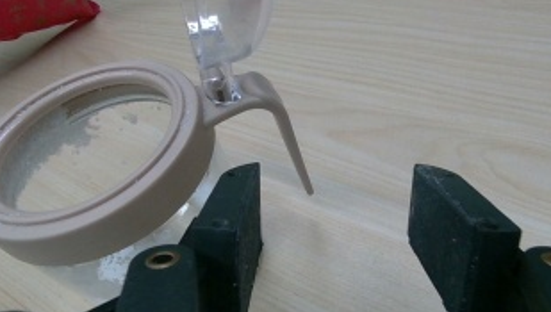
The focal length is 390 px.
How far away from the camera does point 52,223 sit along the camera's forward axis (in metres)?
0.11

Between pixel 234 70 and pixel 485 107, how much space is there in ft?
0.58

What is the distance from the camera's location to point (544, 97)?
0.728ft

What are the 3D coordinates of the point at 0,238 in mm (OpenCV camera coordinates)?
(-74, 22, 109)

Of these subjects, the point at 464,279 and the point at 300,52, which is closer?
the point at 464,279

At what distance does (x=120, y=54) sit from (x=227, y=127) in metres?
0.15

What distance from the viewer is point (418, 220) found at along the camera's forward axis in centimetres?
9.5

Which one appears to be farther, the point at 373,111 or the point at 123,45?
the point at 123,45

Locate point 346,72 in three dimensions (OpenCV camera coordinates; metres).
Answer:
(0.051, -0.059, 0.273)

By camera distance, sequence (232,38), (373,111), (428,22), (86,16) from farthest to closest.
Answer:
(86,16)
(428,22)
(373,111)
(232,38)

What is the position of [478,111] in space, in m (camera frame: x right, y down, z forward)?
(0.122, -0.027, 0.225)

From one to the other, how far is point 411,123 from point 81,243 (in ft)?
0.61

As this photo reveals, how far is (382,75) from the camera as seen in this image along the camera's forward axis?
26.3cm

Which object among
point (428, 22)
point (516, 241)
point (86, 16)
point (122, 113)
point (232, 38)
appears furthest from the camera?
point (86, 16)

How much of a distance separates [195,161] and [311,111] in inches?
5.59

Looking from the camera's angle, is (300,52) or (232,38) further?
(300,52)

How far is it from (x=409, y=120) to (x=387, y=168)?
0.04 meters

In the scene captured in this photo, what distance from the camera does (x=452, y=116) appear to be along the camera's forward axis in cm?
22.6

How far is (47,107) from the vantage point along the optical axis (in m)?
0.15

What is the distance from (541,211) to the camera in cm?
17.5

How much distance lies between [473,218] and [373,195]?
5.10 inches

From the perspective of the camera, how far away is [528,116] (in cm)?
21.4

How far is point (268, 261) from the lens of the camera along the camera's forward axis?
188mm
